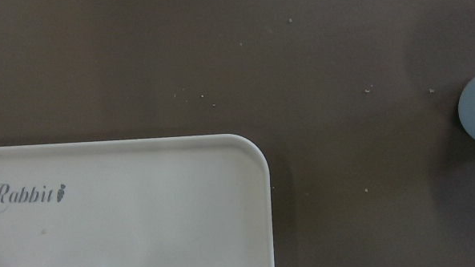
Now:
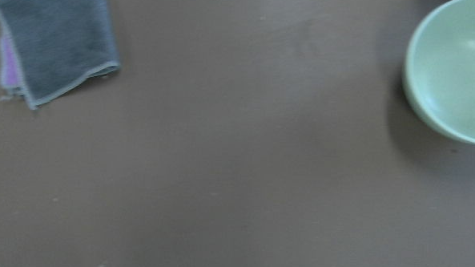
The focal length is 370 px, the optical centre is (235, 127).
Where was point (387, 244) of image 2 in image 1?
out of view
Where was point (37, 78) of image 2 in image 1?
out of view
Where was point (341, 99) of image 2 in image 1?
out of view
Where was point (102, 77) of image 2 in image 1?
out of view
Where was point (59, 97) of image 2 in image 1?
out of view
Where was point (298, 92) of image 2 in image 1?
out of view
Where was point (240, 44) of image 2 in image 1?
out of view
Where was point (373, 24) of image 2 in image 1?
out of view
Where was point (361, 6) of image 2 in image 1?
out of view
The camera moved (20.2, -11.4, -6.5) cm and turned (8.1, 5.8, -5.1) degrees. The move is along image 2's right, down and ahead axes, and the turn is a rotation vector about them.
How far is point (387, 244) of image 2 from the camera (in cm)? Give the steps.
In image 1: out of view, so can't triangulate
Depth by eye: about 34.5 cm
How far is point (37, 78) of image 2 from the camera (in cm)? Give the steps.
In image 1: out of view, so can't triangulate
Depth by eye: about 39.8 cm
